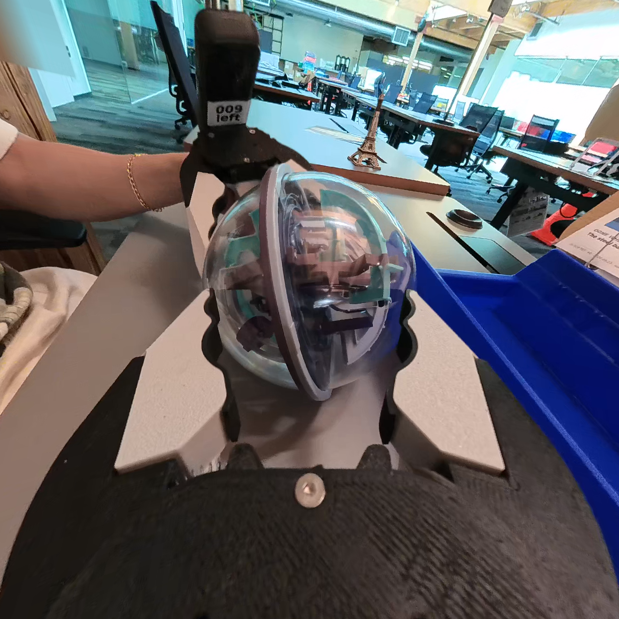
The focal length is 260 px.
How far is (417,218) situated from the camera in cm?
60.1

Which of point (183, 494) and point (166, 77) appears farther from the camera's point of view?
point (166, 77)

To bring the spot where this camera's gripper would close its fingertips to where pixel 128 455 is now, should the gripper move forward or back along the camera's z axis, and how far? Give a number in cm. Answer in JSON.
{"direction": "back", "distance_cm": 9.4}

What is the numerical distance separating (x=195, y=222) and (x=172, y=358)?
158 millimetres

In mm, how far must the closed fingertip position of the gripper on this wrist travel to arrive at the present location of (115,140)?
3777

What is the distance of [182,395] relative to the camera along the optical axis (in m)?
0.072

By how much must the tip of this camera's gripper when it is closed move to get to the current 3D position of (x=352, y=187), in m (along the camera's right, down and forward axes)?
(0.026, -0.058, 0.002)

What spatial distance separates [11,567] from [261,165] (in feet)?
0.896

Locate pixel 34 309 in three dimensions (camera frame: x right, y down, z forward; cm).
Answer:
(-27.9, 0.0, 26.4)

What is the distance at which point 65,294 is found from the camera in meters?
0.303

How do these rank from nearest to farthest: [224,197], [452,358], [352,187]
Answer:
[452,358] → [352,187] → [224,197]

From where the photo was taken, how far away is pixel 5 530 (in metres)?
0.136

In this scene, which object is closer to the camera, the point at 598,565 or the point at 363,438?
the point at 598,565

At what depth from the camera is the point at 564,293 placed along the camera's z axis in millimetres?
298

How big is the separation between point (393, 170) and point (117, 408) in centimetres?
91.0

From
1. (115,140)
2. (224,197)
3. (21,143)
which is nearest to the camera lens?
(224,197)

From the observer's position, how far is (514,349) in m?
0.318

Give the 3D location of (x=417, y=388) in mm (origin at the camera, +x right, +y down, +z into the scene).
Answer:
(31, 23, 75)

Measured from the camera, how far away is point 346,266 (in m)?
0.133

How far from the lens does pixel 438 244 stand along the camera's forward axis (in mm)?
512

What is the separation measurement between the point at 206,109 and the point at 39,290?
29.9 cm

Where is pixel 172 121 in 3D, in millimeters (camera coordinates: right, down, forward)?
(-1952, -2673, 3696)

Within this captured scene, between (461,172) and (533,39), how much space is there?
2902 millimetres

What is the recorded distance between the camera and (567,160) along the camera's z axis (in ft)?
5.893

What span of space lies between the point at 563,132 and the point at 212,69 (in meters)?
6.051

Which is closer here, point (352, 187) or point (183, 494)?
point (183, 494)

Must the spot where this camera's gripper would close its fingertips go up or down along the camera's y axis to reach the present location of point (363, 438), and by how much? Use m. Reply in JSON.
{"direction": "down", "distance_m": 0.117}
